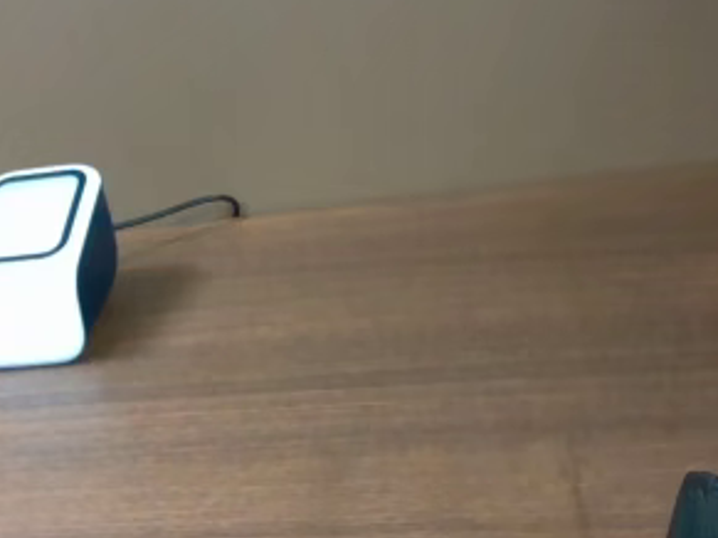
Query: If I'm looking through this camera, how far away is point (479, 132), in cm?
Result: The depth is 62.0 centimetres.
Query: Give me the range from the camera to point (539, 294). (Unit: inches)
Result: The camera is 19.5 inches from point (539, 294).
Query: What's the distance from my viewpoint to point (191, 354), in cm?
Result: Maybe 48.2 centimetres.
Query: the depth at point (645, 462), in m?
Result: Maybe 0.366 metres.
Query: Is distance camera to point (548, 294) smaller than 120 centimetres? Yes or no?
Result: Yes
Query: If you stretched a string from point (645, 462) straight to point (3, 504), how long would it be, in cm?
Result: Just about 29.8 centimetres.
